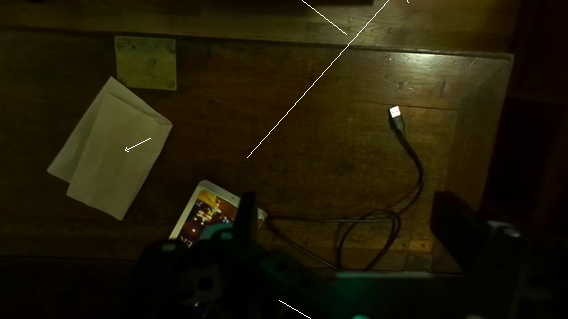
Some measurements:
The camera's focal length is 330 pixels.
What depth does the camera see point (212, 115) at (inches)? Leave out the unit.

17.6

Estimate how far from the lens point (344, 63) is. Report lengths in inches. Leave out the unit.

17.0

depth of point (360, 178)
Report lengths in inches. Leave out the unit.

18.6

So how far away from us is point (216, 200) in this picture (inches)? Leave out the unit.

17.8

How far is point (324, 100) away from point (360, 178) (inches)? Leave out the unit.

4.9

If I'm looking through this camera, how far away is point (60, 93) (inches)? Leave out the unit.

17.3

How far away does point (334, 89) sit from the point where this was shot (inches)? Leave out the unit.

17.3

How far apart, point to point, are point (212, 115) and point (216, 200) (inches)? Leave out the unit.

4.6

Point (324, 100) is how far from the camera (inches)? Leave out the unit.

17.5

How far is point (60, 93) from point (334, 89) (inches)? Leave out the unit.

14.5

